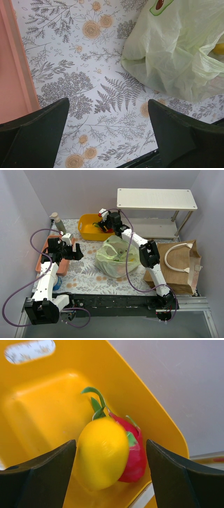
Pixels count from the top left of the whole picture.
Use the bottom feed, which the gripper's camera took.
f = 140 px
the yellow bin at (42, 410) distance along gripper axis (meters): 0.119
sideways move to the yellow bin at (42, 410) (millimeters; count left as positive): +140
